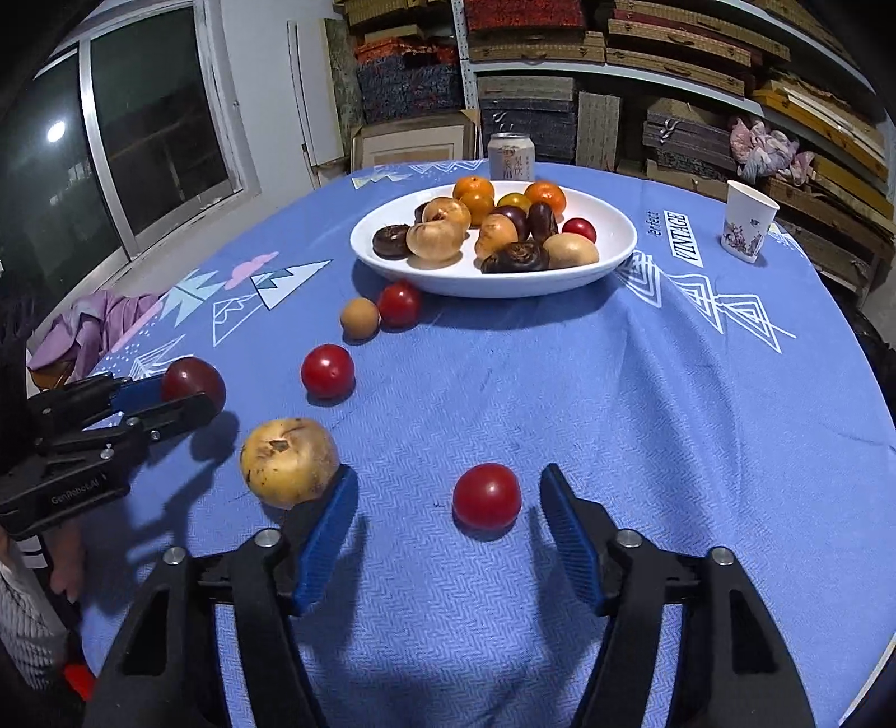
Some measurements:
> How wide is the red tomato near (x=486, y=491) from the gripper's point of view?
approx. 0.027 metres
> Which is at less depth: the white dish near (x=462, y=279) or the red tomato near (x=486, y=491)?
the red tomato
